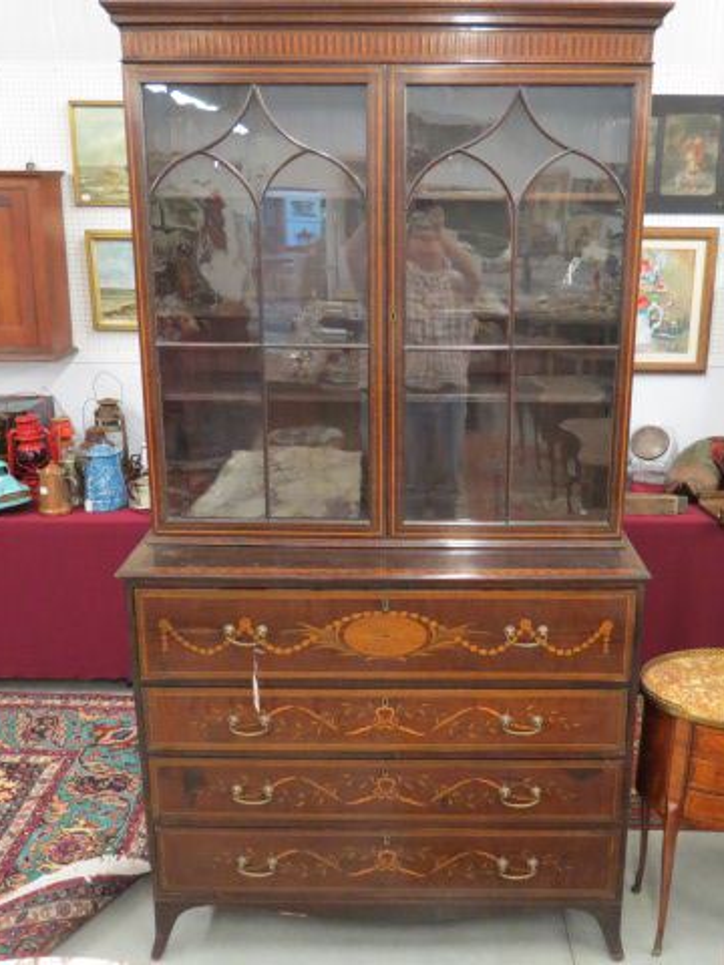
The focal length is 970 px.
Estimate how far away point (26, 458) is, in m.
3.719
